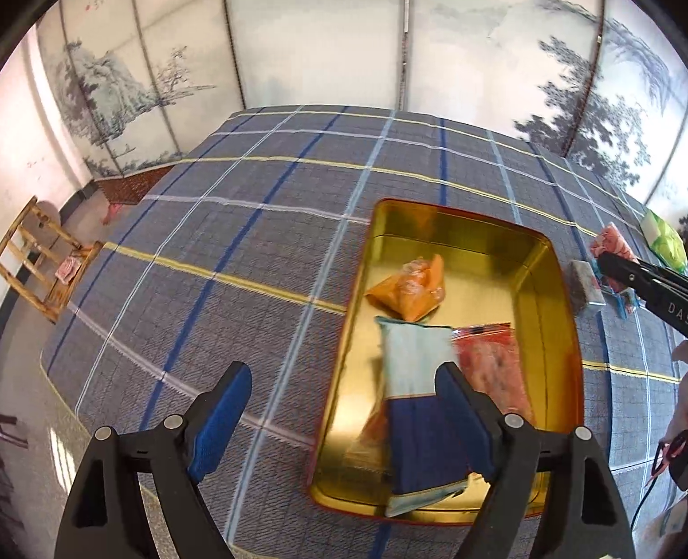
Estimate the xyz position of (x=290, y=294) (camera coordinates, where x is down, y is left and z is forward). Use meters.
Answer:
(0.013, 0.047, 0.236)

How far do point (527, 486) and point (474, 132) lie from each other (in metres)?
0.583

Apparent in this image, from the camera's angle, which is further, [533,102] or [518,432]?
[533,102]

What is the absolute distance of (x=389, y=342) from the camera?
16.2 centimetres

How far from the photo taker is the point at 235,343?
20.9 centimetres

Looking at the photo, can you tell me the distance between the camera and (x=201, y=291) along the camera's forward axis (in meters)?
0.240

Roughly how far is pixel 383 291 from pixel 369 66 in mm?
667

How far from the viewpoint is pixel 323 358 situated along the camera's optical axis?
0.659ft

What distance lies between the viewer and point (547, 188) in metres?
0.344

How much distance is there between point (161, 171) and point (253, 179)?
1.185m

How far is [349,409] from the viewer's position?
0.580ft

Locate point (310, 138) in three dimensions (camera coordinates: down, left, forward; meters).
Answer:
(-0.240, 0.057, 0.418)

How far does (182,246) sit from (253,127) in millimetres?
335

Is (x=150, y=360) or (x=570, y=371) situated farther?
(x=150, y=360)

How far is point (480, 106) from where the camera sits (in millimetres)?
549

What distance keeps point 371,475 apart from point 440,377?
10.2 cm

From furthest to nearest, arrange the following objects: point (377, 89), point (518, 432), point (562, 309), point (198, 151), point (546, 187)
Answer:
1. point (377, 89)
2. point (198, 151)
3. point (546, 187)
4. point (562, 309)
5. point (518, 432)

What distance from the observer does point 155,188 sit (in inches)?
14.64

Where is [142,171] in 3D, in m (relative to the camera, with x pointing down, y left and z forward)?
(-0.601, 1.085, 1.098)

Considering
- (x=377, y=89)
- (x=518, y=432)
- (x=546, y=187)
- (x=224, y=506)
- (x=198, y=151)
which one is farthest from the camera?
(x=377, y=89)

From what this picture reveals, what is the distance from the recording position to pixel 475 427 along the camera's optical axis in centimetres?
7.0

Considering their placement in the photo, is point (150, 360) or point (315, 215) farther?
point (315, 215)

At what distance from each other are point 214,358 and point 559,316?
29.1 cm
